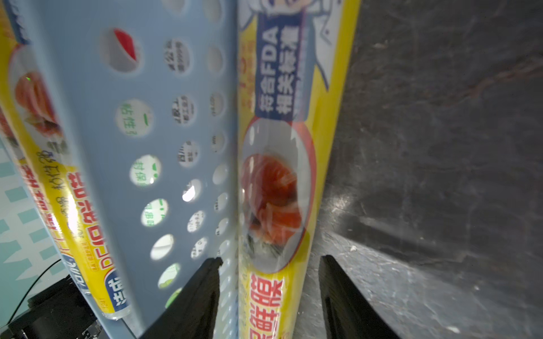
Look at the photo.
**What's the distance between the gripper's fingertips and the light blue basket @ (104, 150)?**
The gap is 83 millimeters.

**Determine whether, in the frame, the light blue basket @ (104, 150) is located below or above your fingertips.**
In the frame, the light blue basket @ (104, 150) is above the fingertips.

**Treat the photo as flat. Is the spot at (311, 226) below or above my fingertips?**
In the photo, the spot at (311, 226) is above the fingertips.

